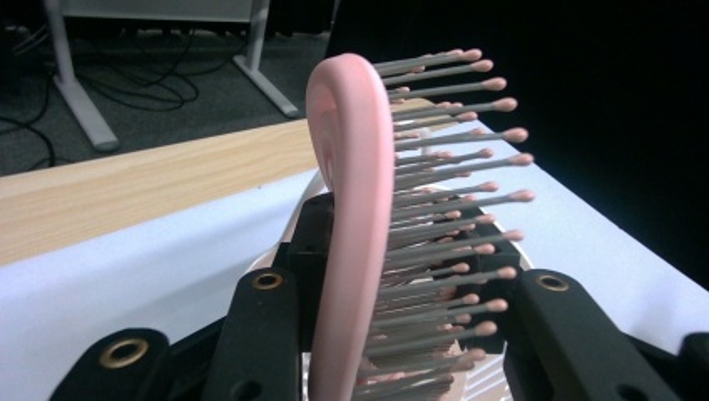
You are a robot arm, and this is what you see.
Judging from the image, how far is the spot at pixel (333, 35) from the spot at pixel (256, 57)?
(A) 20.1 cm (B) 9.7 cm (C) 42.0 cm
C
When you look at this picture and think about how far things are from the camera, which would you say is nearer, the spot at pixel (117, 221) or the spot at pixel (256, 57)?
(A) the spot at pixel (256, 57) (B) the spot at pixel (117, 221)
B
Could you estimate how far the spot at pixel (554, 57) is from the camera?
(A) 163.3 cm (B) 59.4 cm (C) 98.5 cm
C
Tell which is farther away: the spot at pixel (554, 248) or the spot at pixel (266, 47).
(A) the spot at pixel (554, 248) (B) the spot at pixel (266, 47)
B
